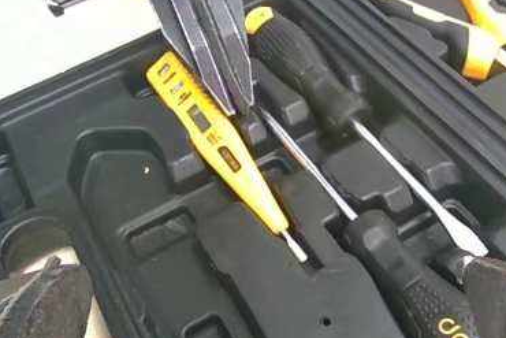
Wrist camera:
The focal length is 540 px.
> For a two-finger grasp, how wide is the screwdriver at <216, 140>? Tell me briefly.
Edge to edge, the screwdriver at <216, 140> spans 1.5 cm.
